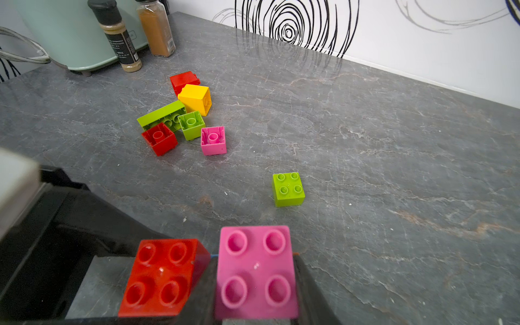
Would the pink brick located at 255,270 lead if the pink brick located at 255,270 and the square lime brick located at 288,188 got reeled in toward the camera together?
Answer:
yes
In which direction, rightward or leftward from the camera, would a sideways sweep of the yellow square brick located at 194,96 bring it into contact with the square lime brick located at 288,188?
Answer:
rightward
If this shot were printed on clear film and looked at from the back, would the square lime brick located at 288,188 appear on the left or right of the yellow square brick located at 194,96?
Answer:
left
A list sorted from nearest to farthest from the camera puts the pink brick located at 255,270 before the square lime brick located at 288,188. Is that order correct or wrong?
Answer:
correct
